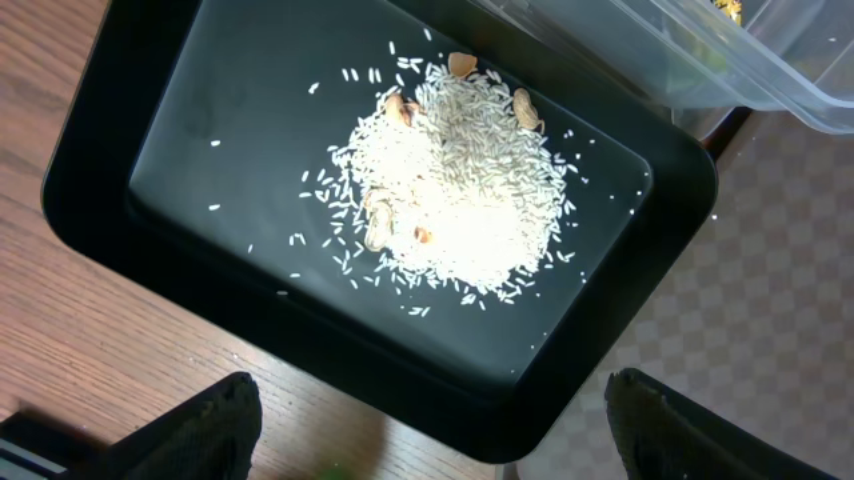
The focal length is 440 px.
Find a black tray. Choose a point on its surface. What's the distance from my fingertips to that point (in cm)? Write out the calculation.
Where the fingertips would meet: at (425, 394), depth ~ 9.5 cm
Black tray: at (446, 368), depth ~ 25.5 cm
Forward = object depth - fingertip depth = 25.5 - 9.5 = 16.0 cm
Right of the fingertips ~ 1.0 cm
Down from the fingertips ~ 4.2 cm
Straight-line distance = sqrt(forward**2 + right**2 + down**2) = sqrt(16.0**2 + 1.0**2 + 4.2**2) = 16.6 cm
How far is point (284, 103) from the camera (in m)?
0.224
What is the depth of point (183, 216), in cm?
23.9
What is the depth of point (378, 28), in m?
0.214
